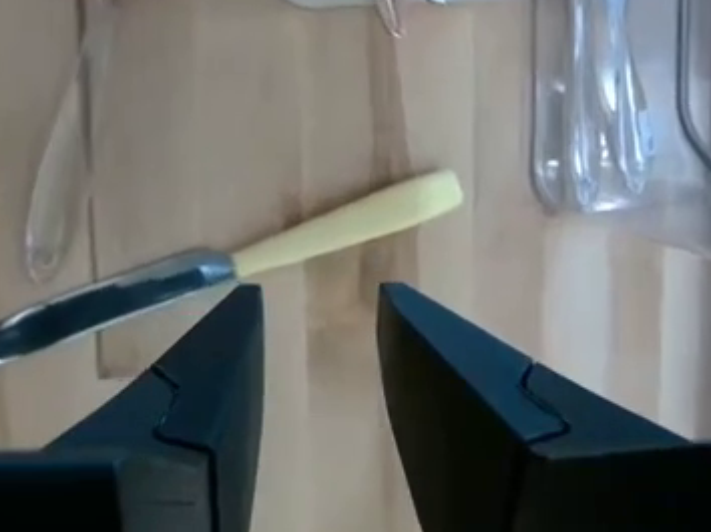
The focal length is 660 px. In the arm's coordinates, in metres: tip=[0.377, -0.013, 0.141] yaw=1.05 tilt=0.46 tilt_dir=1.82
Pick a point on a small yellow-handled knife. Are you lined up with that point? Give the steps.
Small yellow-handled knife: at (213, 276)
Going straight down, the gripper lands at: (166, 236)
Gap right in the image: about 0.018 m
Gap up in the image: about -0.016 m
Image right, in the arm's axes = (cos(yaw), sin(yaw)) = (cos(1.05), sin(1.05)) = (0.498, 0.867)
Image up, in the arm's axes = (-sin(yaw), cos(yaw)) = (-0.867, 0.498)
Move = gap right * image right + gap up * image up = 0.018 * (0.498, 0.867) + (-0.016) * (-0.867, 0.498) = (0.023, 0.008) m
Goal = tip + move = (0.377, -0.013) + (0.023, 0.008) = (0.400, -0.005) m
Distance to move = sqrt(0.023^2 + 0.008^2) = 0.024 m
Lined up (within 0.02 m)? 0.024 >= 0.02, so no
